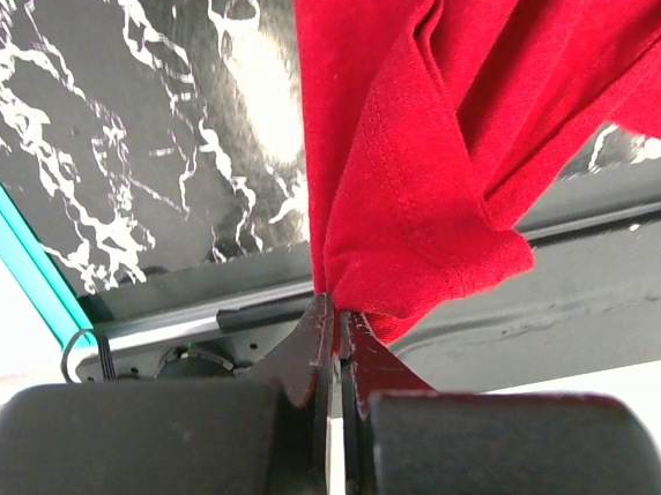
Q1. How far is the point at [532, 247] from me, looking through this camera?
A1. 28.8 cm

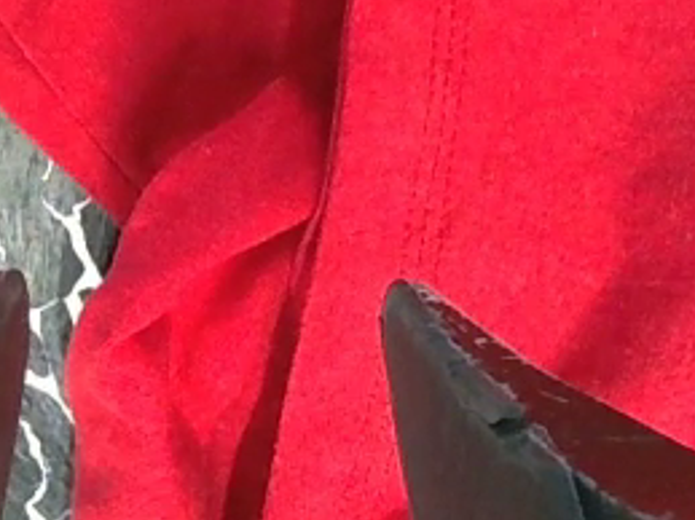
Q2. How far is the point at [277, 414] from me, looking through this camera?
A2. 22.2 cm

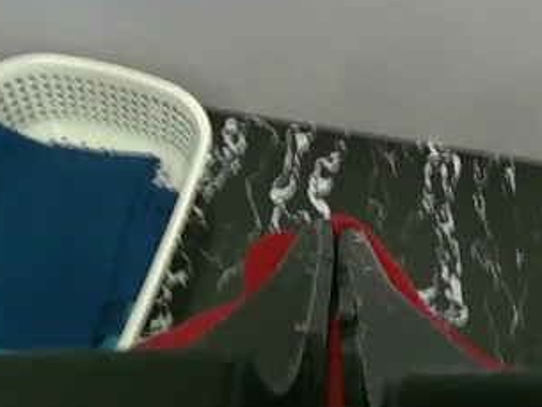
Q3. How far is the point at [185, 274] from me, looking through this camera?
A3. 69.3 cm

